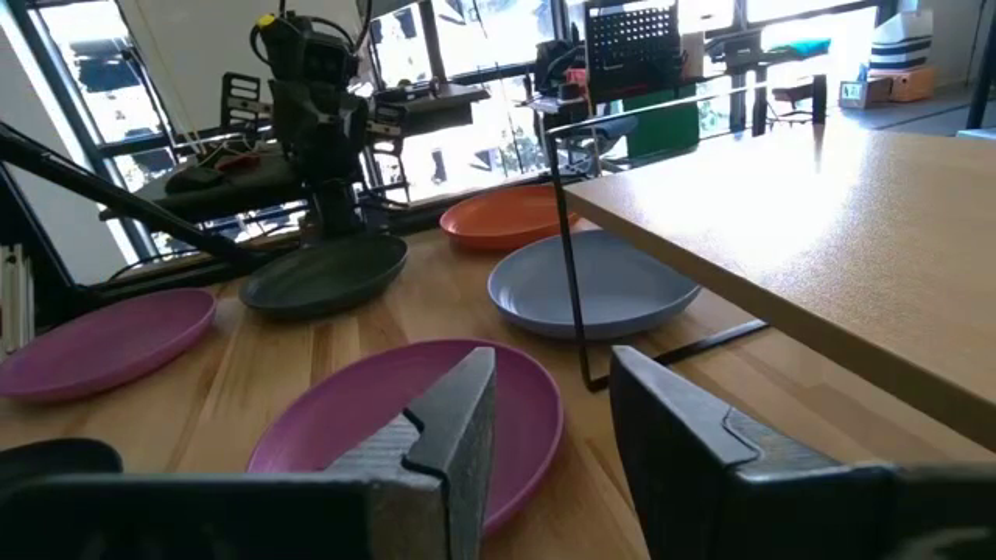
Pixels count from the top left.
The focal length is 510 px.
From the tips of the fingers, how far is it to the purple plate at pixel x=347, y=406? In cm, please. From the end effector fingertips to the purple plate at pixel x=347, y=406 it is 30.0 cm.
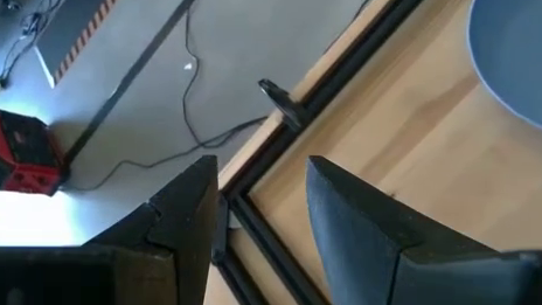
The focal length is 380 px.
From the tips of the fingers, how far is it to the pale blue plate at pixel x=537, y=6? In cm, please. From the end effector fingertips to the pale blue plate at pixel x=537, y=6 it is 35.2 cm.
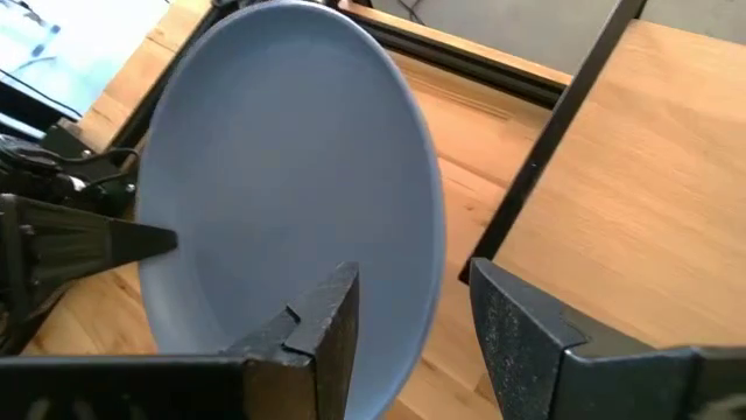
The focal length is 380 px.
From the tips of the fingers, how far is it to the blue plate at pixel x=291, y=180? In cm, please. From the end effector fingertips to the blue plate at pixel x=291, y=180 it is 10.3 cm.
